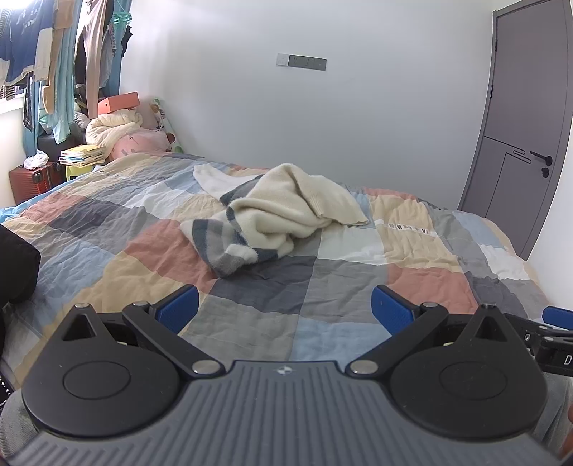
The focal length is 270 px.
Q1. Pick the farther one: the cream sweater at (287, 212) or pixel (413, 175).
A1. pixel (413, 175)

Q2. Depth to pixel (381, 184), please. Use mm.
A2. 1915 mm

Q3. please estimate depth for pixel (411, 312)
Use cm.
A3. 9.6 cm

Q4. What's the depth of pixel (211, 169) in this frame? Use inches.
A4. 38.2 in

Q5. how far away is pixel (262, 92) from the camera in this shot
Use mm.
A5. 1771 mm

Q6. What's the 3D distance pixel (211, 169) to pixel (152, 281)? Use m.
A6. 0.618 m

